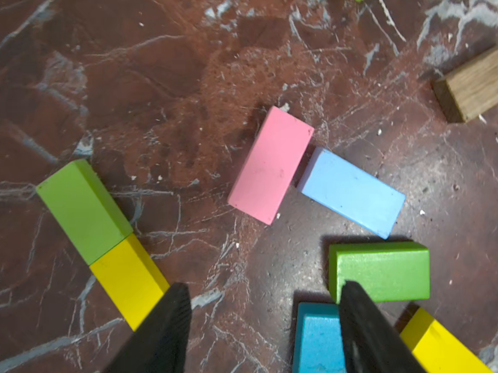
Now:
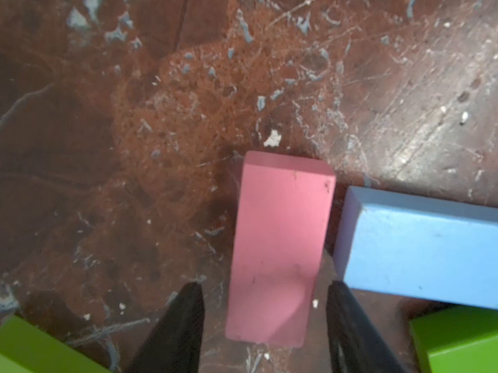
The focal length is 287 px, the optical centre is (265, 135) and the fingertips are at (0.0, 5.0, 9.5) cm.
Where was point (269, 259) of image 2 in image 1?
[268, 162]
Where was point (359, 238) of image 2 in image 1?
[316, 167]
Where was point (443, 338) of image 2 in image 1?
[346, 248]
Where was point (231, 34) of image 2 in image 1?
[281, 49]
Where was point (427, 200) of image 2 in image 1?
[354, 164]
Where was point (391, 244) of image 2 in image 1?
[332, 175]
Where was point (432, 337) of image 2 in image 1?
[341, 248]
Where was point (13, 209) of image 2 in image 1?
[123, 92]
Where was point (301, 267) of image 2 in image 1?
[283, 172]
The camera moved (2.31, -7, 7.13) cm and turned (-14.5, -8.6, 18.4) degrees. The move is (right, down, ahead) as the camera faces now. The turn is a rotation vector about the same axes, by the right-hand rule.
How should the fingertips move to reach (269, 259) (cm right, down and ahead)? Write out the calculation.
Same point in image 1: (268, 162)
Lens distortion: small
Corrected for the turn = (268, 162) rotated by (14.5, 8.6, -18.4) degrees = (308, 80)
Shift in y = 80 − 259 = -179 px
Pixels from centre = 80 − 135 = -55 px
Depth = (focal length × move down − pixels from centre × move ahead) ÷ shift = (287 × (-7) − (-55) × 7.13) ÷ (-179) = (-2009 − (-392.15)) ÷ (-179) = -1616.85 ÷ (-179) = 9.0 cm
Right of the camera ≈ 0.1 cm
Down from the camera ≈ 3.7 cm
From the fingertips = (right, down, depth) − fingertips = (0.1, 3.7, 9.0) − (0.0, 5.0, 9.5) = (0.1, -1.3, -0.5) cm
Would the fingertips close on that exact spot? maybe
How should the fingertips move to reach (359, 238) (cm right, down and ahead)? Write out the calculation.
Same point in image 1: (316, 167)
Lens distortion: small
Corrected for the turn = (316, 167) rotated by (14.5, 8.6, -18.4) degrees = (358, 69)
Shift in y = 69 − 238 = -169 px
Pixels from centre = 69 − 135 = -66 px
Depth = (focal length × move down − pixels from centre × move ahead) ÷ shift = (287 × (-7) − (-66) × 7.13) ÷ (-169) = (-2009 − (-470.58)) ÷ (-169) = -1538.42 ÷ (-169) = 9.1 cm
Right of the camera ≈ 3.0 cm
Down from the camera ≈ 3.1 cm
From the fingertips = (right, down, depth) − fingertips = (3.0, 3.1, 9.1) − (0.0, 5.0, 9.5) = (3.0, -1.9, -0.4) cm
Would the fingertips close on that exact spot? no
